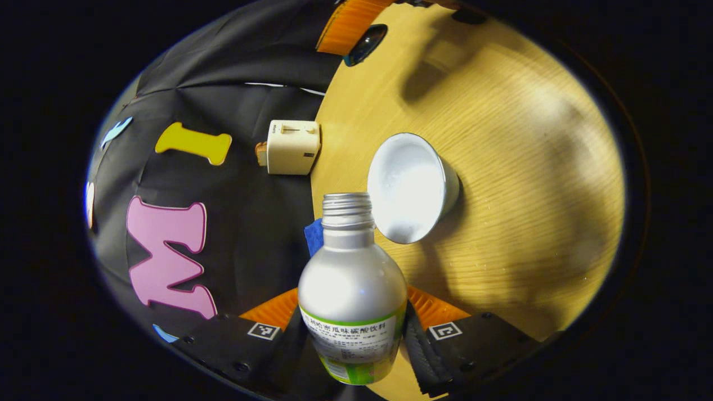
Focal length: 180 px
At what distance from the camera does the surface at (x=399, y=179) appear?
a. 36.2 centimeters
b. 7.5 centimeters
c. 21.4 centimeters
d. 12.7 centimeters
d
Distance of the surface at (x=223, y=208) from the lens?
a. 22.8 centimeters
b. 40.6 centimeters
b
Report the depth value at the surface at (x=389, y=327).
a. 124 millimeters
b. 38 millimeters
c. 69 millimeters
c
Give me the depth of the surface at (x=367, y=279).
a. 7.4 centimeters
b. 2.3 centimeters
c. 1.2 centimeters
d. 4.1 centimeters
a
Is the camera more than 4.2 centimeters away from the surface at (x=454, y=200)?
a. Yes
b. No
a
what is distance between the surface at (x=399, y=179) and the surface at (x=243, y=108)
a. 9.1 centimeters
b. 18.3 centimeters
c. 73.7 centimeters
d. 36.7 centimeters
c
